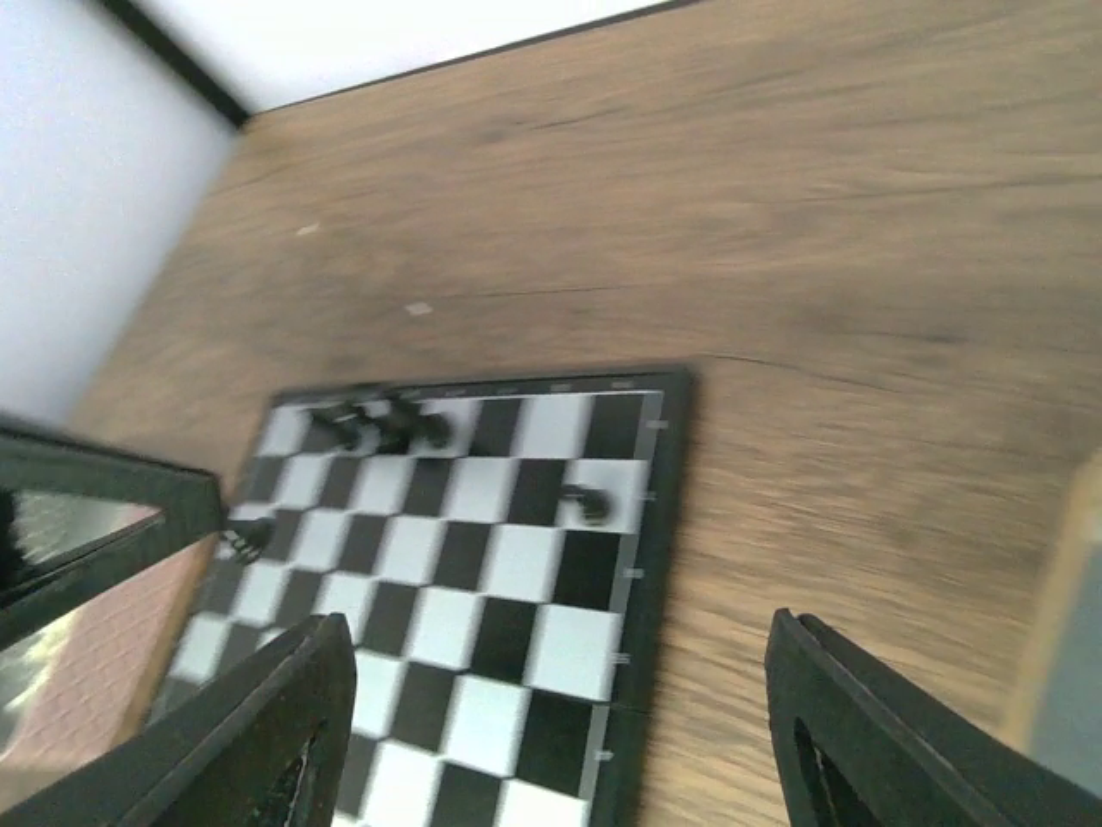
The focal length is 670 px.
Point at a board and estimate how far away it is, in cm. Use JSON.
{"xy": [503, 615], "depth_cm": 27.9}
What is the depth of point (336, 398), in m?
0.40
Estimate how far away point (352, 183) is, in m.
0.55
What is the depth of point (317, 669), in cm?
8.3
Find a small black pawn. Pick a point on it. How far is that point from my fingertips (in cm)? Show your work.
Where the fingertips would meet: at (558, 656), depth: about 9.5 cm
Small black pawn: at (594, 503), depth: about 27.5 cm
Forward = object depth - fingertip depth = 27.5 - 9.5 = 18.0 cm
Right of the fingertips: about 1.8 cm
Down from the fingertips: about 0.3 cm
Straight-line distance = sqrt(forward^2 + right^2 + down^2) = sqrt(18.0^2 + 1.8^2 + 0.3^2) = 18.1 cm
